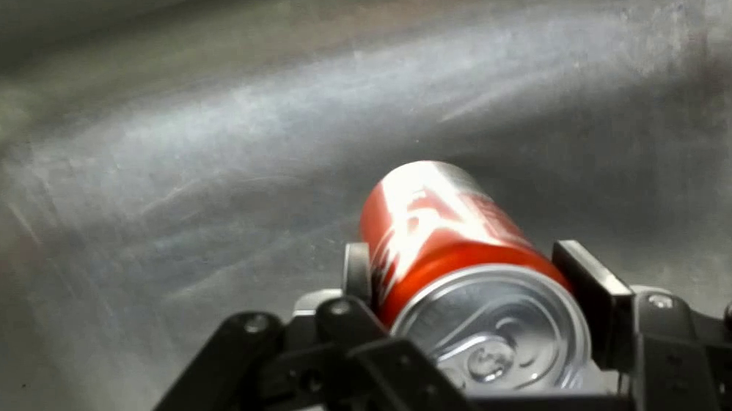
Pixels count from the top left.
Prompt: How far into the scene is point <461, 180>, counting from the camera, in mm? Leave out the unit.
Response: 195

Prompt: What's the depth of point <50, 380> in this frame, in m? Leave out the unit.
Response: 0.266

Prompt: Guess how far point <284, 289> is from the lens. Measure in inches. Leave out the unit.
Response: 10.7

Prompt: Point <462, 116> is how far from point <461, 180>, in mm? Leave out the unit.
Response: 50

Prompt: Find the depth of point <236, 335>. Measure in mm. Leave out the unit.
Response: 112

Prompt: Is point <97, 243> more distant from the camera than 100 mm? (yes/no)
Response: yes

